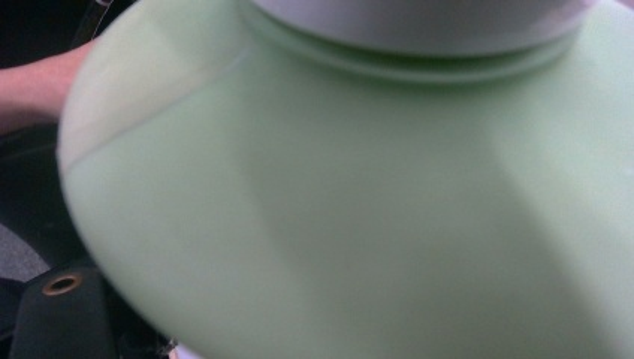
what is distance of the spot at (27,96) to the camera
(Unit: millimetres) 258
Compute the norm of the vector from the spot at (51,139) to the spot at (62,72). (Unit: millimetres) 79
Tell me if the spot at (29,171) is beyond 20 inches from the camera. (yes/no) No.
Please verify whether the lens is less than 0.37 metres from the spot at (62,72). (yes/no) Yes.
